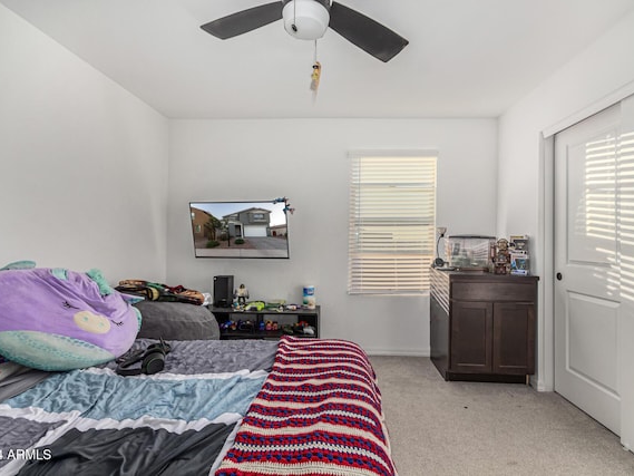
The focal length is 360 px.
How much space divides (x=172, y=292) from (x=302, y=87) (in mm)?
2165

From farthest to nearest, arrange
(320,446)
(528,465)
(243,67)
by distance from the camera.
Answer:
(243,67), (528,465), (320,446)

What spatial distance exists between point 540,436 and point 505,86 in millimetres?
2722

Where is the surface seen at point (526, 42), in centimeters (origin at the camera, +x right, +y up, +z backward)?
(141, 131, -240)

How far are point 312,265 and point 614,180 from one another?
2725 mm

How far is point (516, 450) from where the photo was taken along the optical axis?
2146mm

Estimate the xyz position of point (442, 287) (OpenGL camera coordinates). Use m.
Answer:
(1.17, -0.46, -3.36)

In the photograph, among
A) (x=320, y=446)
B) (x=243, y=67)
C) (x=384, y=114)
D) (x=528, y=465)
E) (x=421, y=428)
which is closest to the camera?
(x=320, y=446)

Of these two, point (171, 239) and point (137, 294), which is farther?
point (171, 239)

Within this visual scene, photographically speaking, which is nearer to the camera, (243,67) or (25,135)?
(25,135)

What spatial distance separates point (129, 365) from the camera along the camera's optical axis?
179 centimetres

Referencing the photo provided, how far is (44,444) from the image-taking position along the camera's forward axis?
44.0 inches

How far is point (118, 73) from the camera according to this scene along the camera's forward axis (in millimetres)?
3023

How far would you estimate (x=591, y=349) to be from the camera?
2556mm

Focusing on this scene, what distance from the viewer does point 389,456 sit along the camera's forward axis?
3.49ft

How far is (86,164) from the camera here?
2.86 m

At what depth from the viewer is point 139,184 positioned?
3623 mm

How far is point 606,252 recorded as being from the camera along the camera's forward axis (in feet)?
7.85

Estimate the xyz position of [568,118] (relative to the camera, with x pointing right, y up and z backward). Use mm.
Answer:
(1897, 898, -2681)

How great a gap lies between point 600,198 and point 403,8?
1.84 metres

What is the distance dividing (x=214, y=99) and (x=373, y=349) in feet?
10.0

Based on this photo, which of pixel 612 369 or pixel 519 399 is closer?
pixel 612 369

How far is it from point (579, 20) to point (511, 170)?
5.23ft
